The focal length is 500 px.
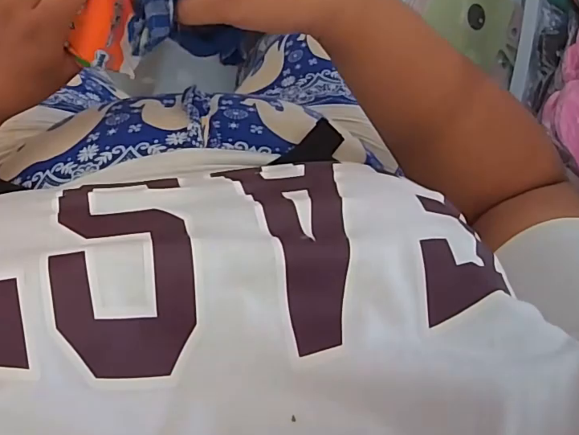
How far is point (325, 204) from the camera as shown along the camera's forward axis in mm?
211

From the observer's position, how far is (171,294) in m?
0.173

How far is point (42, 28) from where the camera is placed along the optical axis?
0.249 meters

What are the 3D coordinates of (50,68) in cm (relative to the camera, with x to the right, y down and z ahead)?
(-15.3, -9.7, 28.2)

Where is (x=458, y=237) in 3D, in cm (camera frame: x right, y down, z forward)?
(7.5, 1.1, 20.8)

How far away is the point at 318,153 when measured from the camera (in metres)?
0.349

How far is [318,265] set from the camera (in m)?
0.191

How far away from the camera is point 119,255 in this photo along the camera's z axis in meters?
0.170

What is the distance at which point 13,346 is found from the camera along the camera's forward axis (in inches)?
5.75

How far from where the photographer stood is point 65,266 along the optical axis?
164 mm

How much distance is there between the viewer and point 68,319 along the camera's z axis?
15.7cm

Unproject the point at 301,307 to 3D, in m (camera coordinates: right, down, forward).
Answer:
(0.006, 0.032, 0.180)
